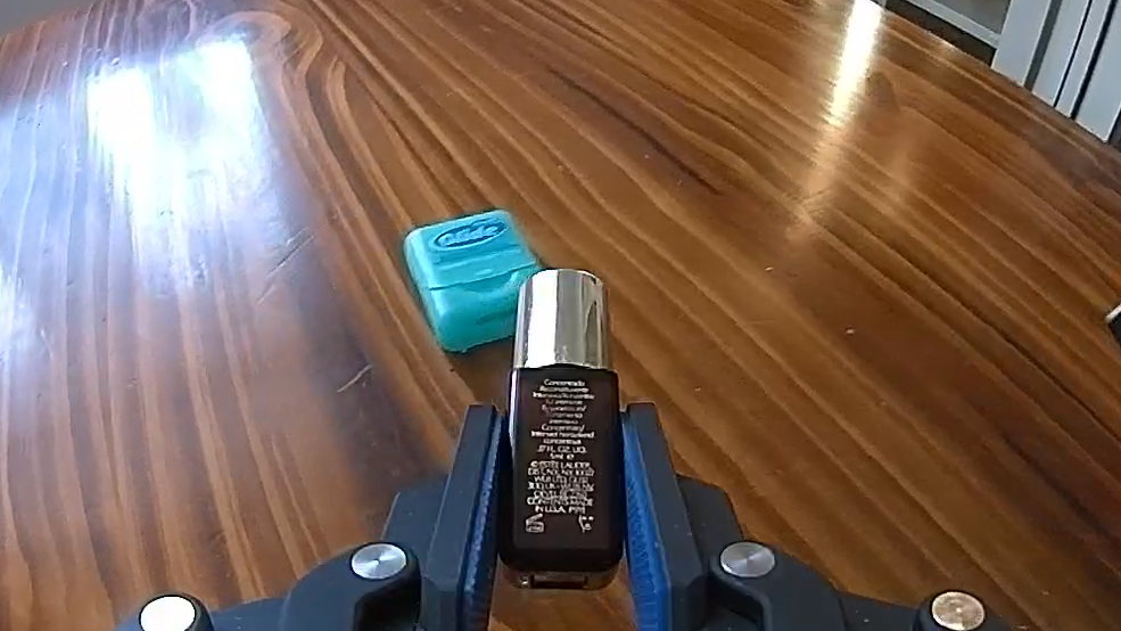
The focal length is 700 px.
distant one of the small dark bottle @ 562,466, the teal case @ 471,278 = teal case
the teal case @ 471,278 width, estimated (millimetres) = 41
camera depth of the worktop @ 793,124 (millimetres) = 335
